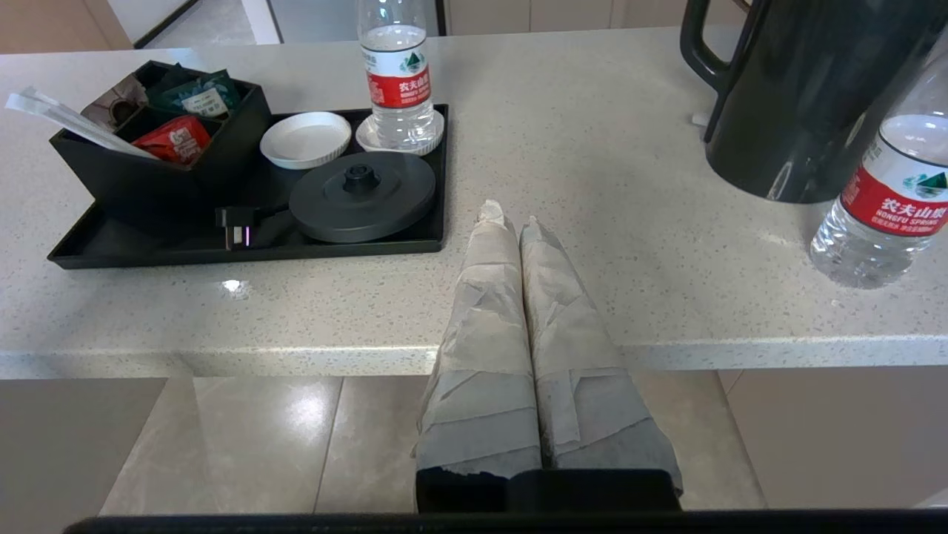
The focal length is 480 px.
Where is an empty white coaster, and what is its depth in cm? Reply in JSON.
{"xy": [306, 139], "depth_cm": 51.1}
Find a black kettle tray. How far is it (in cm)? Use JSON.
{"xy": [185, 253], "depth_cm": 38.7}
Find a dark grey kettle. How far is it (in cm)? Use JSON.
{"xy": [800, 96], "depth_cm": 37.5}
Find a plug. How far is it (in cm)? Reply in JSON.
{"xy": [238, 221], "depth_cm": 40.1}
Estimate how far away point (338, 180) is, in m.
0.426
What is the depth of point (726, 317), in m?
0.352
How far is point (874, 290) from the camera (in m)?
0.360
